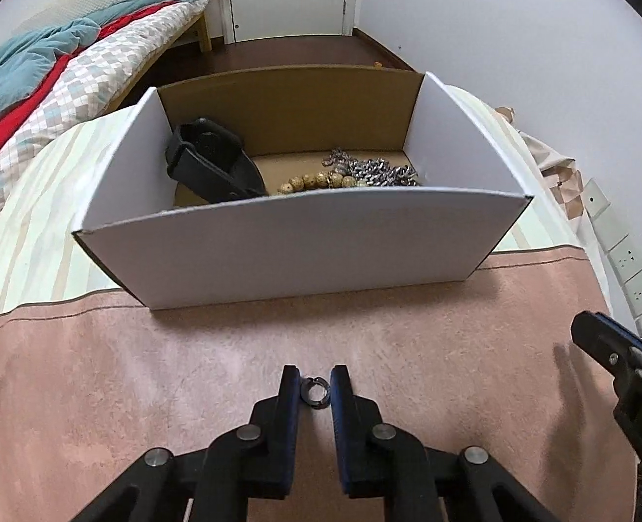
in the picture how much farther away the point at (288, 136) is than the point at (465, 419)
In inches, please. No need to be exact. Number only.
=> 3
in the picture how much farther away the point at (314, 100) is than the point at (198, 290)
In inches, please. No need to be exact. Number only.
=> 2
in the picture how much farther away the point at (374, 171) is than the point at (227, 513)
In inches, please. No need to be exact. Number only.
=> 6
